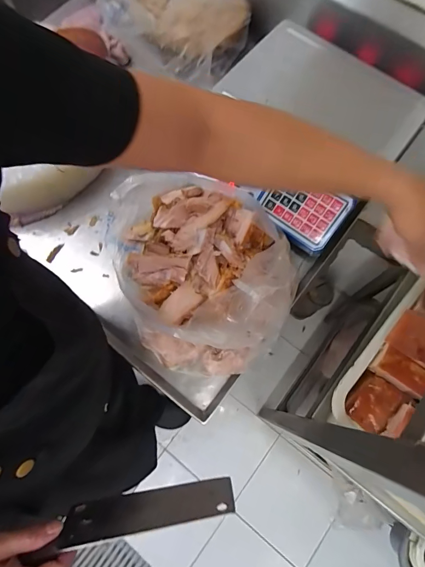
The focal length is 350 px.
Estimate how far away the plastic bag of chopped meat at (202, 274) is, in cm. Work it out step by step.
Opposite edges: (198, 175), (200, 374)
True size ~ 28.3 cm
Size in the image = sqrt((200 - 198)**2 + (374 - 175)**2) = 199 px
Depth = focal length * true size / size in the image = 350 * 28.3 / 199 = 49.8 cm
